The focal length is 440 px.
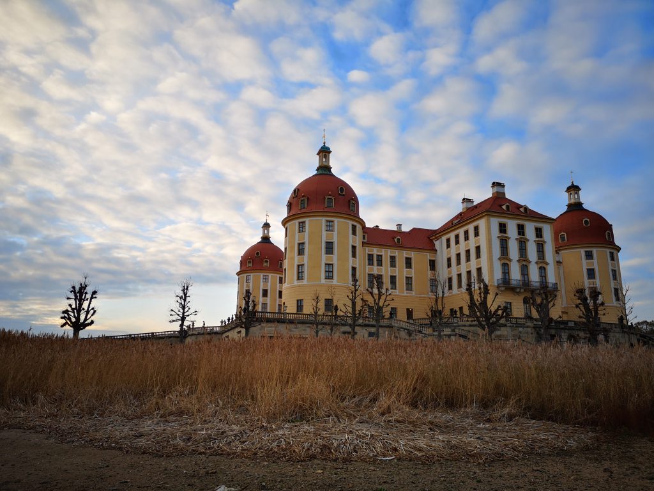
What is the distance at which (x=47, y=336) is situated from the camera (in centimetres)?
1282

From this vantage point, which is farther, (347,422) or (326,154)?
(326,154)

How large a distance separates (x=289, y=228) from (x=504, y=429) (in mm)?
44022

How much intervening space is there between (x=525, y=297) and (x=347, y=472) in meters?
46.1

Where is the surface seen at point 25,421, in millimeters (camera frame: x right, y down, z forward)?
(-4457, 2604, 6543)

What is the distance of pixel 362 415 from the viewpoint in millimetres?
6336

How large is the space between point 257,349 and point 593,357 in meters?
6.73

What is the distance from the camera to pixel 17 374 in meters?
7.98

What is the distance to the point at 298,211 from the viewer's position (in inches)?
1916

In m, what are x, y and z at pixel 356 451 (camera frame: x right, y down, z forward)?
(0.33, 2.35, 5.06)

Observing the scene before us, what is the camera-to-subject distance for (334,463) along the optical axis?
475cm

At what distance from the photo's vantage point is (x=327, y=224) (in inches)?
1868

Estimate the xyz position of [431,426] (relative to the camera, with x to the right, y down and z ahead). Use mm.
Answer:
(1409, 2443, 5965)

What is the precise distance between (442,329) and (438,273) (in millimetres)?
15589

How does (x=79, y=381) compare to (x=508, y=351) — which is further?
(x=508, y=351)

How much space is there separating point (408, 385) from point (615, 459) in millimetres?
2958

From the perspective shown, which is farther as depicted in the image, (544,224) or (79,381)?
(544,224)

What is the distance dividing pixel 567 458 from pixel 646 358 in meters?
5.31

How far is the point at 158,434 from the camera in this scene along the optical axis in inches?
221

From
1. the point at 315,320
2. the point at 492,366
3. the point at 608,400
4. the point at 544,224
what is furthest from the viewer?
the point at 544,224

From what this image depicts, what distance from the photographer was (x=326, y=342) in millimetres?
10172

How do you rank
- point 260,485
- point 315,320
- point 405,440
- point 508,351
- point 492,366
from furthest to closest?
point 315,320 > point 508,351 > point 492,366 > point 405,440 > point 260,485

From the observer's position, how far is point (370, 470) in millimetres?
4559
